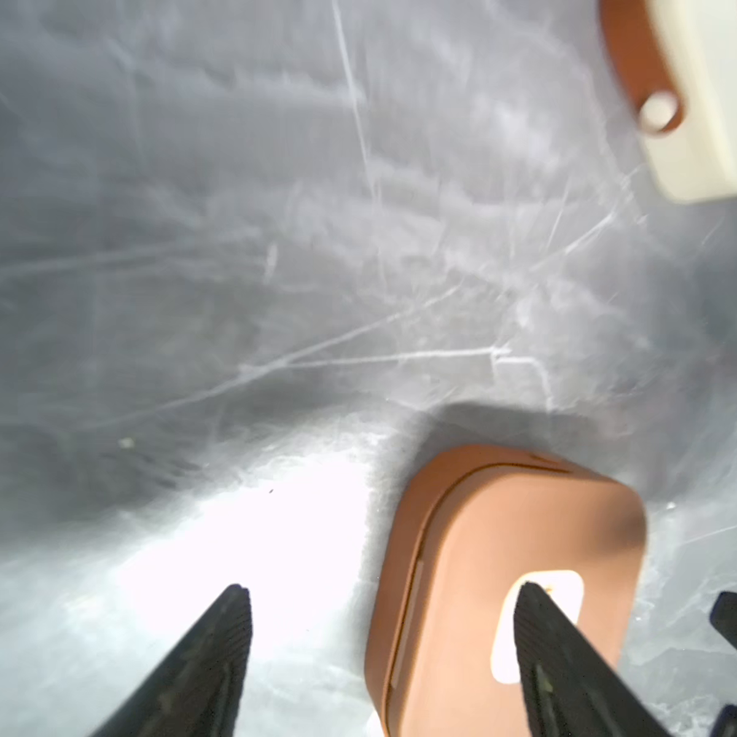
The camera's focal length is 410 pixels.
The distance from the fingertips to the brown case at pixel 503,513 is 5 cm.
